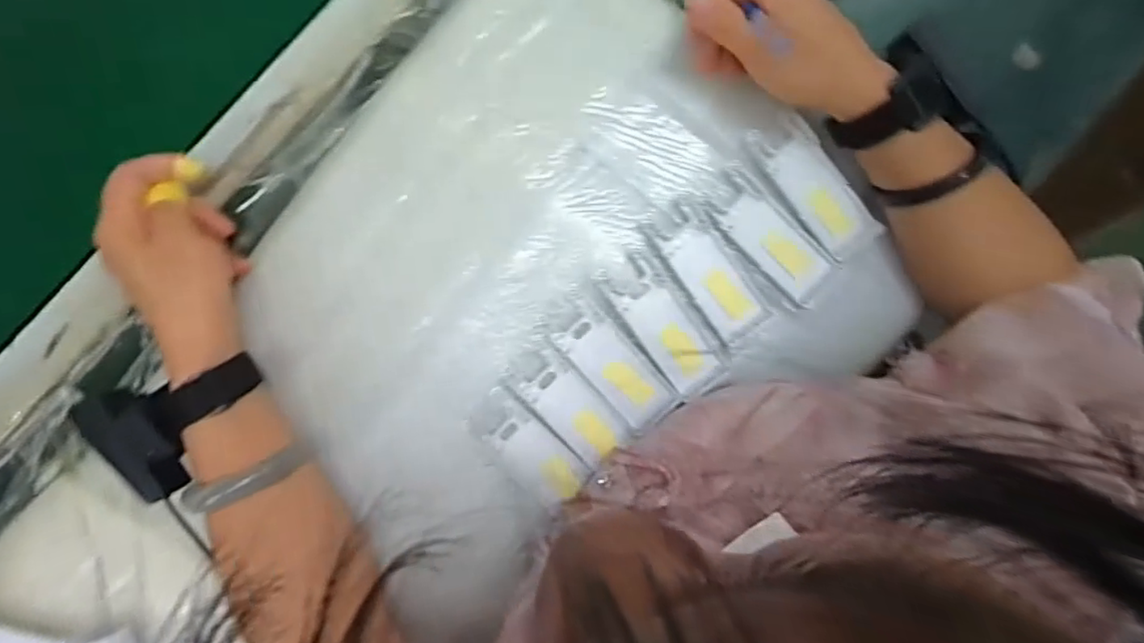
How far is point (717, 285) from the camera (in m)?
0.415
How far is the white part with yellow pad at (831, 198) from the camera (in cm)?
41.7
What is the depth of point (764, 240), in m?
0.414
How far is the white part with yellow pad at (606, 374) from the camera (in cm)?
41.9
